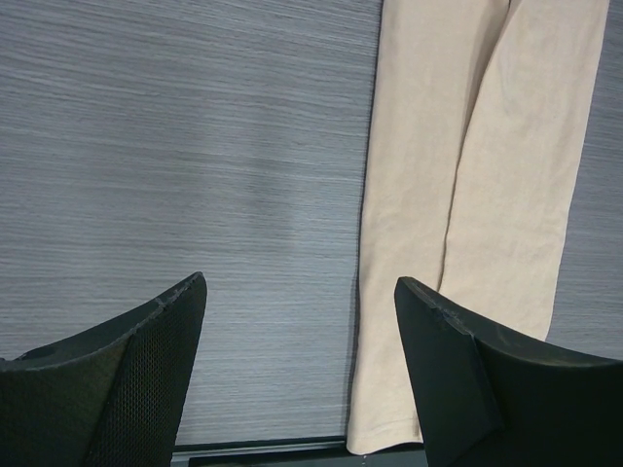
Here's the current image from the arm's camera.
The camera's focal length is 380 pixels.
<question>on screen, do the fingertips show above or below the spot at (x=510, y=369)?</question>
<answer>Above</answer>
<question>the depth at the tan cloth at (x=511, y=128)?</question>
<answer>Approx. 330 millimeters</answer>
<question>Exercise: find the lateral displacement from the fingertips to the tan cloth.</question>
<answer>178 millimeters right</answer>
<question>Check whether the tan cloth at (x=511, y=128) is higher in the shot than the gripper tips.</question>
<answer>Yes</answer>
